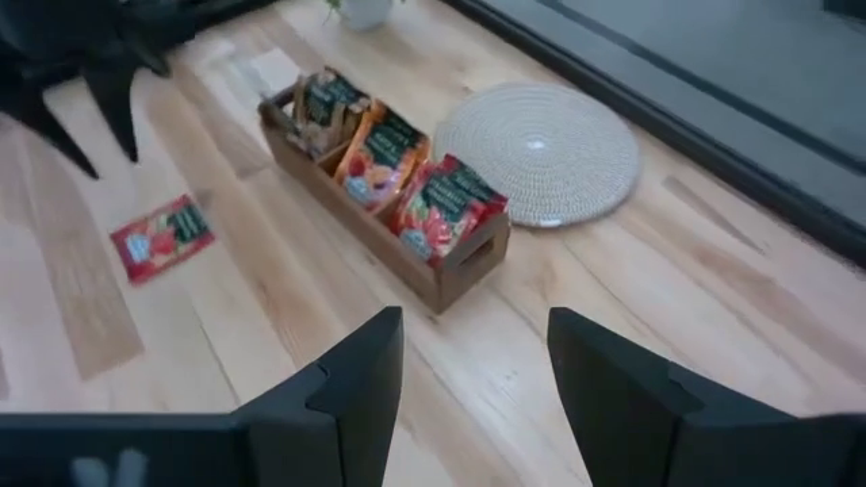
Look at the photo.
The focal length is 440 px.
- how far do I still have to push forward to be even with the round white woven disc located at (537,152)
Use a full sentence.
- Projected onto the approach axis, the distance from the fingertips to the round white woven disc located at (537,152) comes to 13.2 inches.
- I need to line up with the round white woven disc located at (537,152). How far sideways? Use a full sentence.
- Relative to the jaws, the side-to-side position of the round white woven disc located at (537,152) is 3.5 inches to the right.
